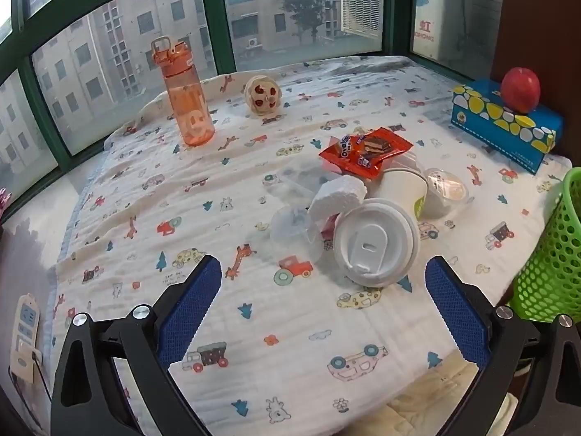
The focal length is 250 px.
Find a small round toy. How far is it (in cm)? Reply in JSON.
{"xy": [263, 94], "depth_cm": 50.8}
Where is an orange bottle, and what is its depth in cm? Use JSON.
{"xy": [176, 60], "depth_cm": 35.7}
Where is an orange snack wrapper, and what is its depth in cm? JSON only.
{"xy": [359, 155], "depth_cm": 30.7}
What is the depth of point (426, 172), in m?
0.324
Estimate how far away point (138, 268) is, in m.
0.274
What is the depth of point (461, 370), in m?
0.172
